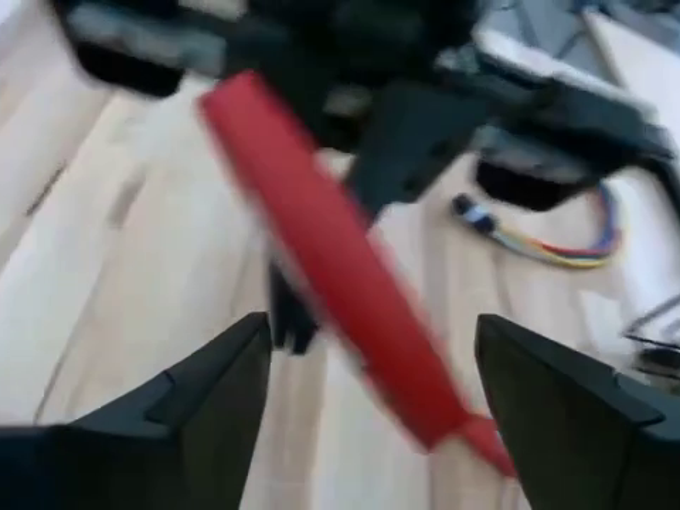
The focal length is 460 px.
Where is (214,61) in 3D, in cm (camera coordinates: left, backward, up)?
(3.9, -14.2, 6.0)

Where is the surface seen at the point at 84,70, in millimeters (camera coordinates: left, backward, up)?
(87, -154, 63)

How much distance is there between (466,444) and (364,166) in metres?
0.213

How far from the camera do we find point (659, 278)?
0.452 metres

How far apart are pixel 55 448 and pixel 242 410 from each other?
5.0cm

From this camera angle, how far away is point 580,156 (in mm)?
156

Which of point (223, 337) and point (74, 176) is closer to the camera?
point (223, 337)

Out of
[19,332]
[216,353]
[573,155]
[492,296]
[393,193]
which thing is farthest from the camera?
[492,296]

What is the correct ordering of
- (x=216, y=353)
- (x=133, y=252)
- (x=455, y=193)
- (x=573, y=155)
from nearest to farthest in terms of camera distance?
(x=216, y=353) → (x=573, y=155) → (x=133, y=252) → (x=455, y=193)

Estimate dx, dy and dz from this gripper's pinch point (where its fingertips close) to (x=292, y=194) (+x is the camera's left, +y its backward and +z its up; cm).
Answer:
(1.8, 2.2, 3.1)

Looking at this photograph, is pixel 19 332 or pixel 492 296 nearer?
pixel 19 332

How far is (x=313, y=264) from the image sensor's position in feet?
0.284

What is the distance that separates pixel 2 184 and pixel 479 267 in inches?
12.80

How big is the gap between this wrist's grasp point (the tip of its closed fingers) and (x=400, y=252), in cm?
23.6

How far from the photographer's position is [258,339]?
91mm

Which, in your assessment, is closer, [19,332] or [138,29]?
[138,29]

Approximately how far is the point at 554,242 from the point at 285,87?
0.366 m

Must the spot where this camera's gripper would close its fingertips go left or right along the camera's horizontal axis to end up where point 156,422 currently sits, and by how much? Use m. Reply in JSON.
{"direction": "left", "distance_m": 0.033}

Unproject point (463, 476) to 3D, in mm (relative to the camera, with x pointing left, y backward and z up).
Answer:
(-72, -263, -128)

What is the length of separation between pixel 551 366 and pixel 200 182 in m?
0.273

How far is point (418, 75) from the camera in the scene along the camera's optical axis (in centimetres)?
13.8

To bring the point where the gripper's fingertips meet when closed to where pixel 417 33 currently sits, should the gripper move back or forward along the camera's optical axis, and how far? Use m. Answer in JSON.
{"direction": "forward", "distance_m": 0.023}

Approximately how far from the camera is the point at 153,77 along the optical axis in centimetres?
16.2

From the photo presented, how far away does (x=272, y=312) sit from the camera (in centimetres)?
11.9

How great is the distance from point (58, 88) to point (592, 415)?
35.6cm

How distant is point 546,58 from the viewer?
2.094 ft

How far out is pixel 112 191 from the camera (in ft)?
0.911
